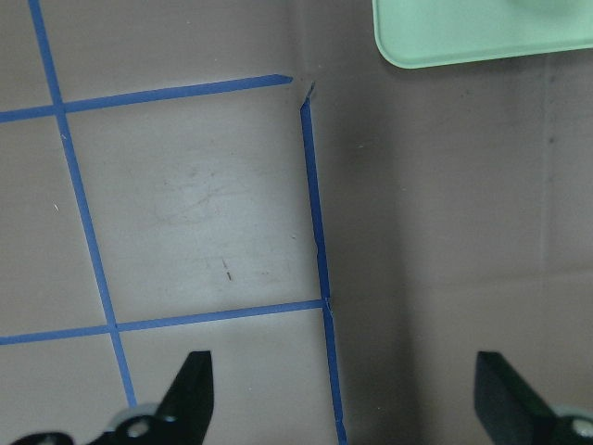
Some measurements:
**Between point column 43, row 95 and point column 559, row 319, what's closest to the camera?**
point column 43, row 95

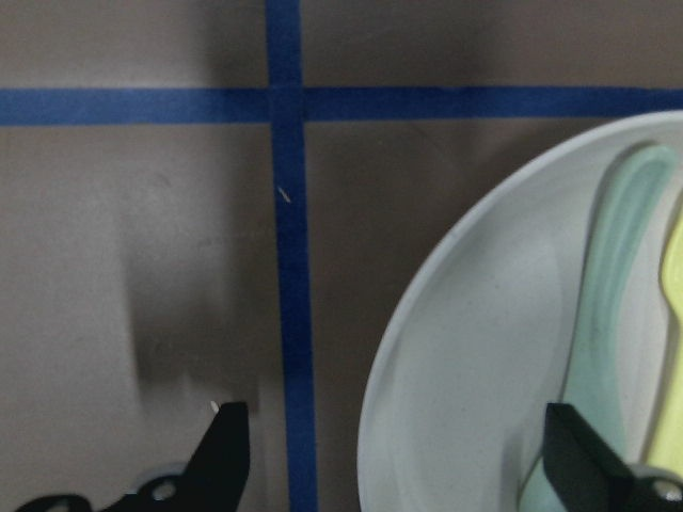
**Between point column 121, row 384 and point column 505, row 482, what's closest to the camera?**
point column 121, row 384

